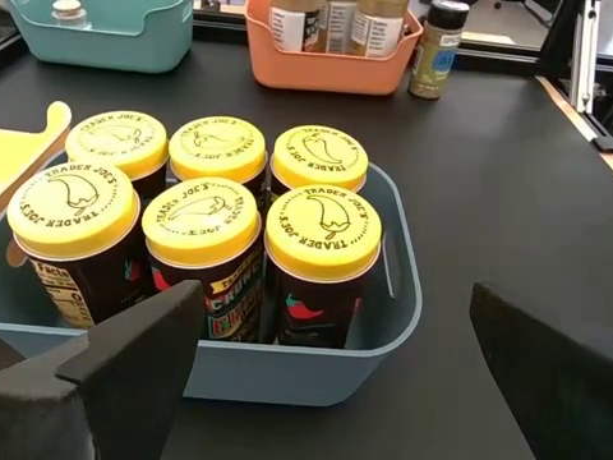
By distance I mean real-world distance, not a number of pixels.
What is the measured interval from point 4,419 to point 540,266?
35.8 centimetres

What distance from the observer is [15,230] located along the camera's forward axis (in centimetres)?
15.8

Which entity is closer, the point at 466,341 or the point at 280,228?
the point at 280,228

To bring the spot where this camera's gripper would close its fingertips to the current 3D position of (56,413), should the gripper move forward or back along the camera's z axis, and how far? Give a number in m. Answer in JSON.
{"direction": "back", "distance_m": 0.057}

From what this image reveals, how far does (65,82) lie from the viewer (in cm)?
47.3

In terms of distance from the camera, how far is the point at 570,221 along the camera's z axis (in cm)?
37.3

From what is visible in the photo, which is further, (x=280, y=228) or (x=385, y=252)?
(x=385, y=252)

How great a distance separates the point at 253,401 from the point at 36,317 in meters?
0.12

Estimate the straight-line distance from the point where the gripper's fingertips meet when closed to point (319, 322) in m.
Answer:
0.08

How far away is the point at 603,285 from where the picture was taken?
0.32 m

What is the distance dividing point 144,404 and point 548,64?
27.83 inches

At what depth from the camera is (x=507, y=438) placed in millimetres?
224

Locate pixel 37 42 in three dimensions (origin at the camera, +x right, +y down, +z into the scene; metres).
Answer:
(-0.318, -0.221, 0.480)

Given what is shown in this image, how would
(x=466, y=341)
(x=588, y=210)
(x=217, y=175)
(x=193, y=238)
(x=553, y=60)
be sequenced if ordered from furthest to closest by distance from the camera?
(x=553, y=60)
(x=588, y=210)
(x=466, y=341)
(x=217, y=175)
(x=193, y=238)

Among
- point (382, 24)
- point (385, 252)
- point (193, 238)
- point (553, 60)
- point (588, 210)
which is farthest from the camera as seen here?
point (553, 60)

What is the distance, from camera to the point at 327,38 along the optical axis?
51.2 centimetres

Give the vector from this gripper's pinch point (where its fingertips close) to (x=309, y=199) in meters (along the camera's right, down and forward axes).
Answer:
(-0.007, -0.033, 0.071)

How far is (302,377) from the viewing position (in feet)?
0.61

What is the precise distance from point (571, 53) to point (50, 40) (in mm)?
681

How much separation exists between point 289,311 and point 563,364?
0.404 feet

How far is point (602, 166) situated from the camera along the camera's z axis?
0.45 metres

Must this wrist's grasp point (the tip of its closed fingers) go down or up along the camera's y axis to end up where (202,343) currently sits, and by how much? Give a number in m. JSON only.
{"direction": "down", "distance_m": 0.025}

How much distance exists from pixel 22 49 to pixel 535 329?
2.116ft

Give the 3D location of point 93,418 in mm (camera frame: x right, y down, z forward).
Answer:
(-32, 28, 60)

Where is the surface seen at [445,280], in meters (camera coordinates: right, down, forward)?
(0.102, 0.037, 0.306)

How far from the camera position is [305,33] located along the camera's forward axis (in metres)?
0.47

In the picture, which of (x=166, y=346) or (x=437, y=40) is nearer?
(x=166, y=346)
